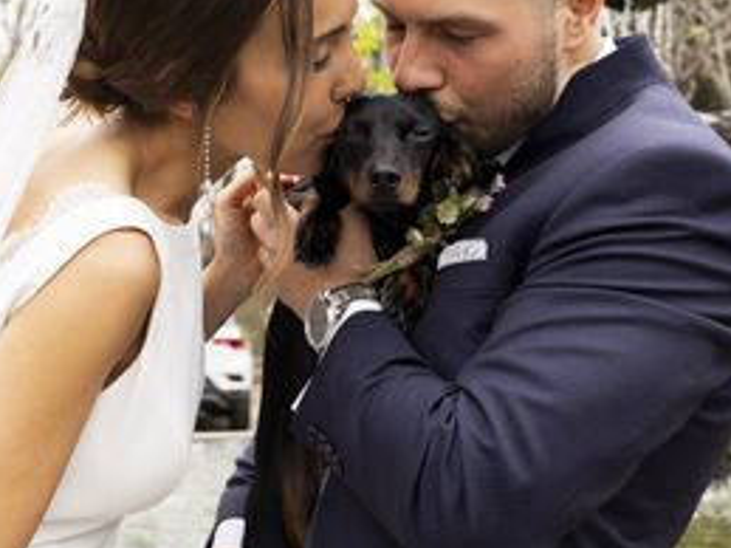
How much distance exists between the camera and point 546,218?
1.80 meters

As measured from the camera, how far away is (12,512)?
5.99 ft

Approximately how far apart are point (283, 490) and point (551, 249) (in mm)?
782

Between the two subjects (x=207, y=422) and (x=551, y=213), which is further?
(x=207, y=422)

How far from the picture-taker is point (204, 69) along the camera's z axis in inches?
76.8

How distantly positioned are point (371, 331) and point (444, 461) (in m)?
0.22

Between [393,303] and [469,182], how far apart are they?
0.73ft

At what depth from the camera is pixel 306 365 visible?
229 cm

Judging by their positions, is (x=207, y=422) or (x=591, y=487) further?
(x=207, y=422)

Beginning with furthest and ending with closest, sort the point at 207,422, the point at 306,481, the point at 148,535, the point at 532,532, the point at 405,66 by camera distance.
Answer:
the point at 207,422 → the point at 148,535 → the point at 306,481 → the point at 405,66 → the point at 532,532

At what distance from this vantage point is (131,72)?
1.99 meters

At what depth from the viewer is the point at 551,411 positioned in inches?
61.8

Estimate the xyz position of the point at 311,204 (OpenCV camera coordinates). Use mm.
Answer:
(-78, -100, 2149)

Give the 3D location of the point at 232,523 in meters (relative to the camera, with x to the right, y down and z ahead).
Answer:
(-0.22, 0.41, 2.43)

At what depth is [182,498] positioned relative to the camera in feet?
27.9

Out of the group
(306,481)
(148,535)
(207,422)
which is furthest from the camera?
(207,422)

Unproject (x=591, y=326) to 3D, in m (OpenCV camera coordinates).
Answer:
(0.25, 0.06, 1.64)

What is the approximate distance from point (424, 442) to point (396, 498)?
0.24 feet

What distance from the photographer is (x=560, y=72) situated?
2.01 meters

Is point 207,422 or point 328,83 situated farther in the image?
point 207,422

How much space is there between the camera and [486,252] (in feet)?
6.10

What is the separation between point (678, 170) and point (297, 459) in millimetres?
857

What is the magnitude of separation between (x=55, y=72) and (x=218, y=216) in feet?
1.21
